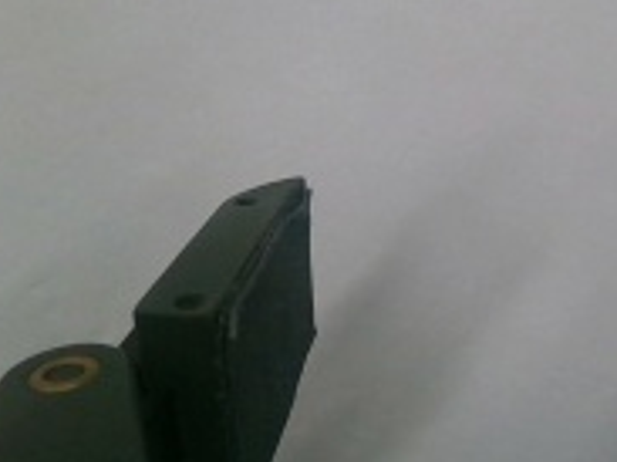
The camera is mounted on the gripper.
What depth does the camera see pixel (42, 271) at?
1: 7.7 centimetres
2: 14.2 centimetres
2
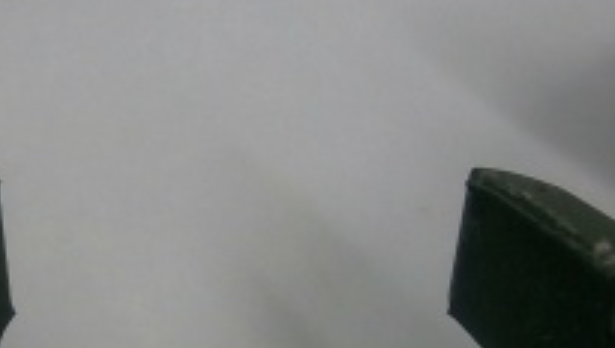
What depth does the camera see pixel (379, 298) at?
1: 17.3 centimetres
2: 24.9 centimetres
1
